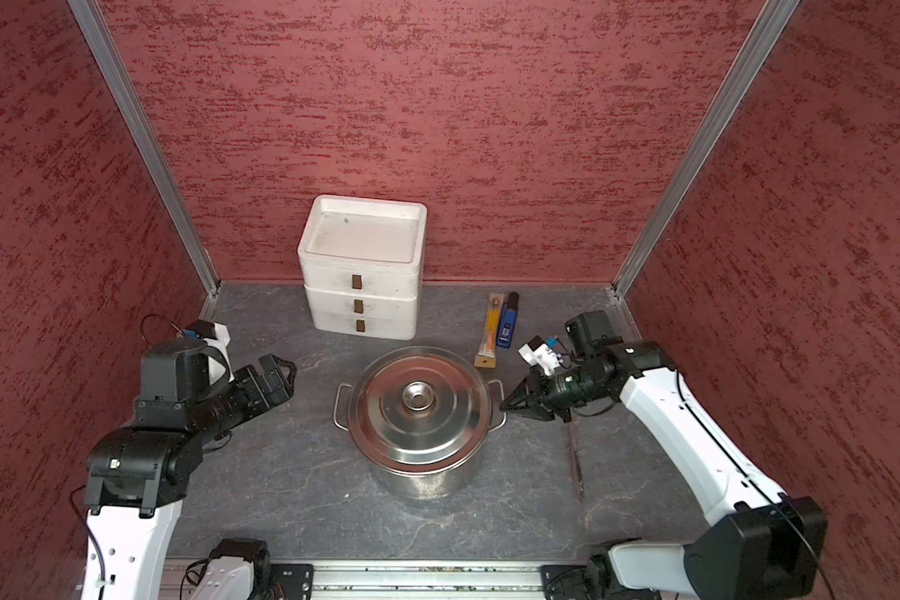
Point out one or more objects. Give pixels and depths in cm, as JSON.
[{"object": "blue black stapler", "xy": [508, 322], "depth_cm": 108.6}]
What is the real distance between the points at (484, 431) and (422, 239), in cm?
44.7
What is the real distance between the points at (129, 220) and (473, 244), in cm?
80.5
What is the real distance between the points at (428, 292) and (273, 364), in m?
0.714
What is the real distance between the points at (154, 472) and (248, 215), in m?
0.839
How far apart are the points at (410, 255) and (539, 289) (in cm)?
47.7
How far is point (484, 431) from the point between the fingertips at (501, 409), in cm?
5.3
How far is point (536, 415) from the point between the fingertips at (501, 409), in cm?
7.7
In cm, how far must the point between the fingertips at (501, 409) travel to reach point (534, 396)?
10.3
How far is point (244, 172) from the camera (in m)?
0.999
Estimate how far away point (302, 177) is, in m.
1.006
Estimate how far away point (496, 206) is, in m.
1.072
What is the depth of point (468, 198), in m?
1.047
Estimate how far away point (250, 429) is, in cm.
95.4
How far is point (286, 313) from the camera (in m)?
1.161
